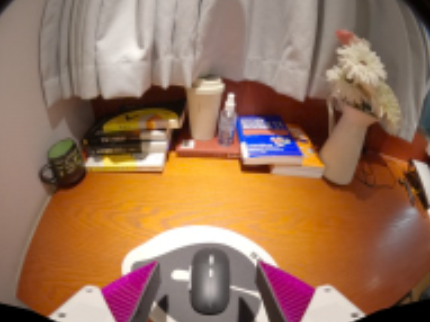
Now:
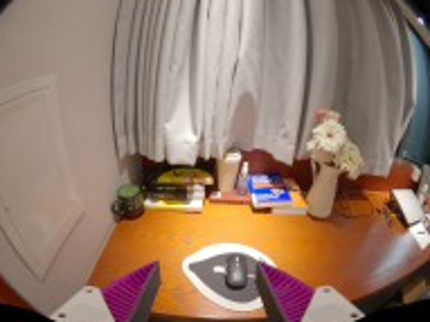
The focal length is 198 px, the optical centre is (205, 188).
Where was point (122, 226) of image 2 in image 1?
[56, 199]
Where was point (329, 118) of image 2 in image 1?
[358, 42]
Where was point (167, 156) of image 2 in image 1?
[101, 87]
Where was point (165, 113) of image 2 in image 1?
[97, 28]
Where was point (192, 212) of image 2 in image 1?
[149, 173]
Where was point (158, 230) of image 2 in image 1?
[97, 204]
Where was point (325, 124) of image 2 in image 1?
[353, 48]
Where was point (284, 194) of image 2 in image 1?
[291, 146]
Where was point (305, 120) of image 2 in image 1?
[320, 43]
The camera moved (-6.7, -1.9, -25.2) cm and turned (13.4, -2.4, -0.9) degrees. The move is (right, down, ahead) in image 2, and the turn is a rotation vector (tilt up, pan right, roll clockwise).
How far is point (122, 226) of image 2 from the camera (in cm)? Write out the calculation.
Same point in image 1: (56, 199)
Lens distortion: too large to triangulate
Estimated depth ≈ 63.8 cm
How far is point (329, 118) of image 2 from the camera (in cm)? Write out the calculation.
Same point in image 1: (358, 42)
Lens distortion: too large to triangulate
Estimated depth ≈ 51.5 cm
